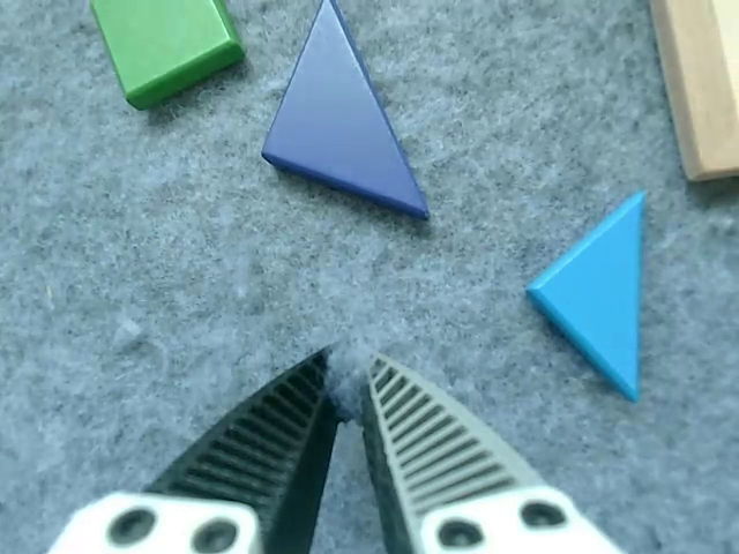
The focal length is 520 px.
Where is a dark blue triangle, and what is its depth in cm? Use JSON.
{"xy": [341, 122], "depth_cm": 13.1}
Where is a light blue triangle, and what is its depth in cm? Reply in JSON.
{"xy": [599, 294], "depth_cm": 11.7}
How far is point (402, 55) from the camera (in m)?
0.139
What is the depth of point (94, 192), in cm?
15.1
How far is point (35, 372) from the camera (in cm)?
14.9
